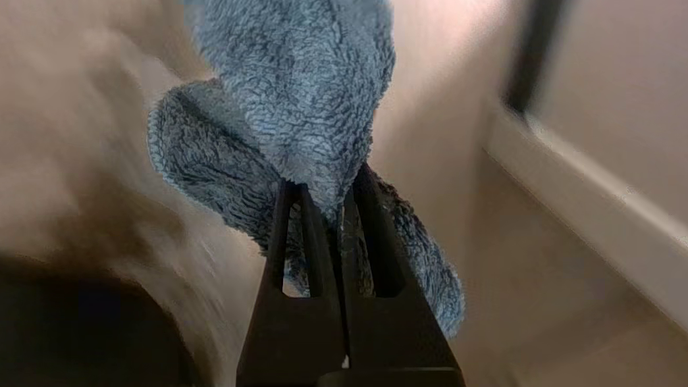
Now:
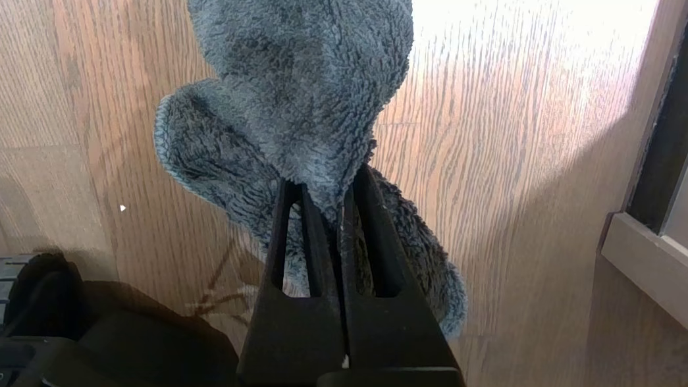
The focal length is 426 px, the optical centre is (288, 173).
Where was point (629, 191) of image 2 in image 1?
[504, 82]
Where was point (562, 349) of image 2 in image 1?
[452, 229]
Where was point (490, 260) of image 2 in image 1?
[387, 163]
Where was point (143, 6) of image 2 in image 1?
out of view
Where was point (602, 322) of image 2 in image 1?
[483, 201]
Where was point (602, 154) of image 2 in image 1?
[482, 49]
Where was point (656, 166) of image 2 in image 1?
[527, 56]
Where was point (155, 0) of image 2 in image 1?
out of view
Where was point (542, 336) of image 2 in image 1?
[435, 222]
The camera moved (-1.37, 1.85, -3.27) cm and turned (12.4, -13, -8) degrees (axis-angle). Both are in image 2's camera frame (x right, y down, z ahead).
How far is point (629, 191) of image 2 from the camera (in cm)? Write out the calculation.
Same point in image 1: (504, 82)
Lens distortion: too large to triangulate
Depth ≈ 49.0 cm
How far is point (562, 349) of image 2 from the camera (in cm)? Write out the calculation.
Same point in image 1: (452, 229)
Lens distortion: too large to triangulate
Depth ≈ 59.2 cm
